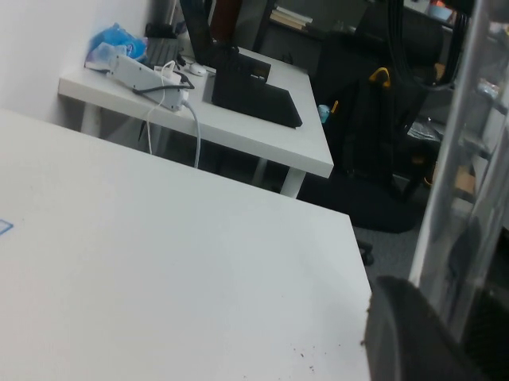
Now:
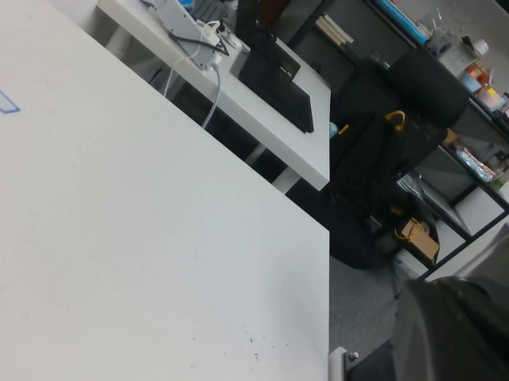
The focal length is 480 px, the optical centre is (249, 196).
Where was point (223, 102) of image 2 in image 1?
[205, 133]
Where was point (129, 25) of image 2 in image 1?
[94, 99]
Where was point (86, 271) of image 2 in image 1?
[125, 350]
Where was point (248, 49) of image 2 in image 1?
[214, 71]
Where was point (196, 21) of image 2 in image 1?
[153, 68]
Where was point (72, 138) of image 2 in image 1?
[74, 229]
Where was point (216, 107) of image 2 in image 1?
[201, 140]
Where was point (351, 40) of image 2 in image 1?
[311, 20]
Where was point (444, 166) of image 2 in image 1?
[448, 100]
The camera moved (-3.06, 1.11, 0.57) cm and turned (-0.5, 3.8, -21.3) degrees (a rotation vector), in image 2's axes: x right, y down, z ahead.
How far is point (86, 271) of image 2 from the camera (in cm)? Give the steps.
Same point in image 1: (125, 350)
Lens distortion: small
Without the rotation = (125, 350) rotated by (0.5, -3.8, 21.3) degrees = (43, 286)
Disparity in x = 43 - 86 = -43 px
Pixels from centre = 43 - 249 = -206 px
Depth = (focal length · move right - pixels from centre · move ahead) / disparity = (480 · (-3.06) - (-206) · 0.57) / (-43) = (-1468.8 - (-117.42)) / (-43) = -1351.38 / (-43) = 31.4 cm
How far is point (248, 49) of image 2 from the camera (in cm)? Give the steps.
Same point in image 1: (214, 71)
Lens distortion: small
Without the rotation = (214, 71) rotated by (0.5, -3.8, 21.3) degrees = (231, 56)
Disparity in x = 231 - 248 = -17 px
Pixels from centre = 231 - 249 = -18 px
Depth = (focal length · move right - pixels from centre · move ahead) / disparity = (480 · (-3.06) - (-18) · 0.57) / (-17) = (-1468.8 - (-10.26)) / (-17) = -1458.54 / (-17) = 85.8 cm
